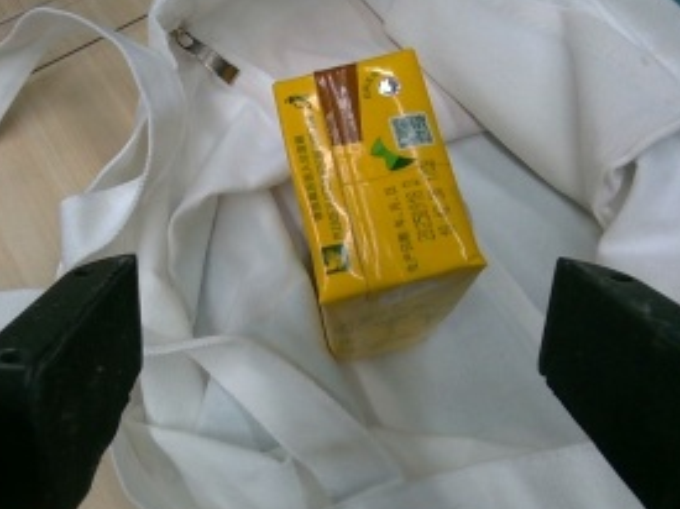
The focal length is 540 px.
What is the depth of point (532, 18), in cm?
23.7
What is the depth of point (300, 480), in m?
0.173
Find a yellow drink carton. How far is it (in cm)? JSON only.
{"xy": [379, 196], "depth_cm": 13.2}
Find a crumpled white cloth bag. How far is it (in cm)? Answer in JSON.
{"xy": [557, 107], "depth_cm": 22.6}
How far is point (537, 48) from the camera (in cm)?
23.3
